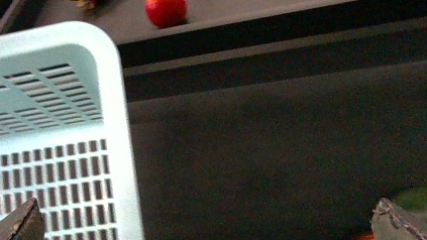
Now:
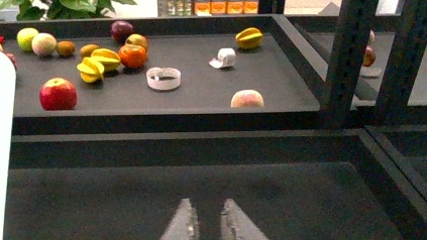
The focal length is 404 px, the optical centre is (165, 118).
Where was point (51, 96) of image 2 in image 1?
[159, 9]
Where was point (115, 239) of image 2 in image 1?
[260, 176]
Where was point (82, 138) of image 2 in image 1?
[202, 60]
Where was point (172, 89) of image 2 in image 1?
out of view
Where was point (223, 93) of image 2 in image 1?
out of view
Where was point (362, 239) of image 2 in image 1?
out of view
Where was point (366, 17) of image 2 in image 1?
out of view
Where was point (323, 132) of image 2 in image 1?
out of view
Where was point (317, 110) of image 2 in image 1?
out of view
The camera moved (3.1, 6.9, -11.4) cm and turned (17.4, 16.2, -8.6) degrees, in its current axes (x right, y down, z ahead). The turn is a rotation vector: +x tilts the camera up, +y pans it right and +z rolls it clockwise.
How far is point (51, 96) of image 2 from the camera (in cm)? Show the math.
Match in image 1: (159, 9)
Lens distortion: small
Without the rotation = (159, 9) rotated by (-17.4, -16.2, 8.6) degrees = (51, 124)
Parallax in y = 124 - 96 = 28 px
Pixels from centre = 124 - 118 = 6 px
Depth = (focal length * move down - pixels from centre * move ahead) / parallax = (404 * 6.9 - 6 * (-11.4)) / 28 = (2787.6 - (-68.4)) / 28 = 2856 / 28 = 102.0 cm
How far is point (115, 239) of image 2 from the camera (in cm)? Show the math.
Match in image 1: (260, 176)
Lens distortion: small
Without the rotation = (260, 176) rotated by (-17.4, -16.2, 8.6) degrees = (127, 315)
Parallax in y = 315 - 239 = 76 px
Pixels from centre = 315 - 118 = 197 px
Depth = (focal length * move down - pixels from centre * move ahead) / parallax = (404 * 6.9 - 197 * (-11.4)) / 76 = (2787.6 - (-2245.8)) / 76 = 5033.4 / 76 = 66.2 cm
